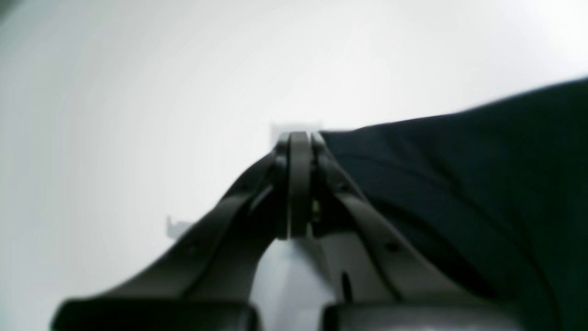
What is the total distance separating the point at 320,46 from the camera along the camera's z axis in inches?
8.97

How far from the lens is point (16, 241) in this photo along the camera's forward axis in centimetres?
21.6

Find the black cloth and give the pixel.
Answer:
[460, 184]

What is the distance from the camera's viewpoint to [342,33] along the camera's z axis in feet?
0.75

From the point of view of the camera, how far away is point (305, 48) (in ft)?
0.75

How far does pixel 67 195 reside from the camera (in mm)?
220

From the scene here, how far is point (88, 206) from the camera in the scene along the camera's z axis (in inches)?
8.48
